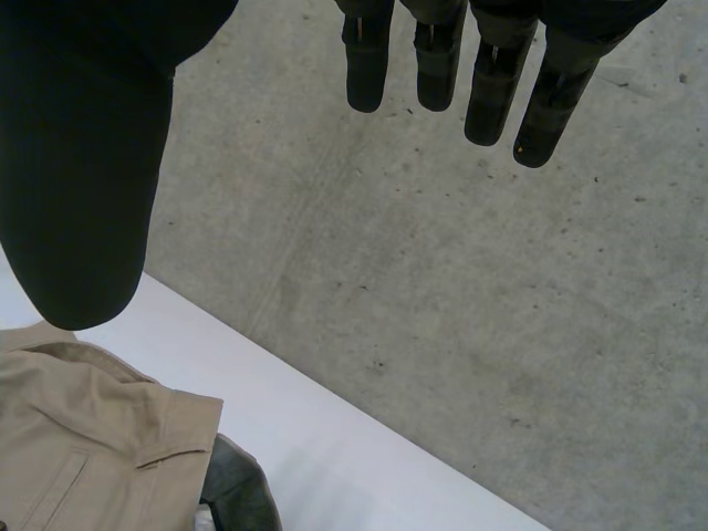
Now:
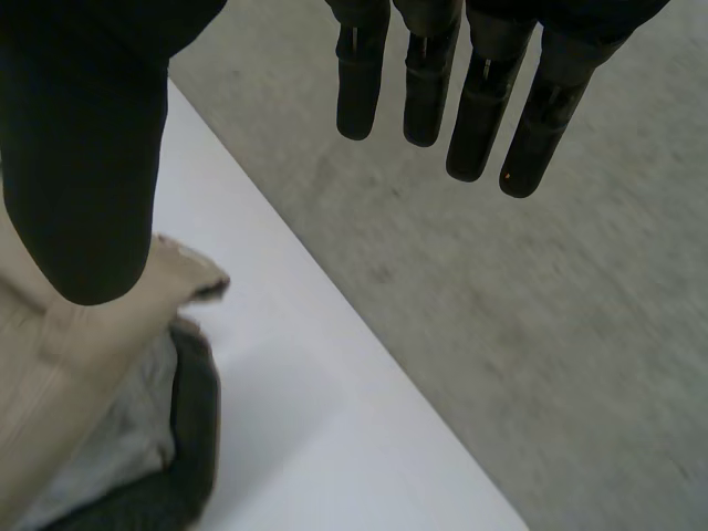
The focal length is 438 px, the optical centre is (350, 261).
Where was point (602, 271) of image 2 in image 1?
[576, 295]
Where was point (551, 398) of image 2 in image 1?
[581, 429]
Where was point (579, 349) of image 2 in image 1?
[586, 373]
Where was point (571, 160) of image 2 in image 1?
[509, 208]
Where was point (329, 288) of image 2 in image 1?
[331, 399]
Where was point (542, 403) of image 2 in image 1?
[575, 437]
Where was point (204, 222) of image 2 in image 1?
[189, 384]
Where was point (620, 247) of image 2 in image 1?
[581, 269]
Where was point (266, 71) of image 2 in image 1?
[200, 213]
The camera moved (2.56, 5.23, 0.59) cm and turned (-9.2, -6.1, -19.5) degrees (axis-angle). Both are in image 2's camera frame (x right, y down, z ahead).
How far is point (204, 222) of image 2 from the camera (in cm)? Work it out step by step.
In image 1: (189, 384)
Lens distortion: small
Corrected for the turn = (189, 384) rotated by (9.2, 6.1, 19.5) degrees = (224, 260)
Disparity in y = 260 - 222 = 38 px
Pixels from centre = 260 - 261 = -1 px
Depth = (focal length × move down - pixels from centre × move ahead) / disparity = (438 × 5.23 - (-1) × 0.59) / 38 = (2290.74 - (-0.59)) / 38 = 2291.33 / 38 = 60.3 cm
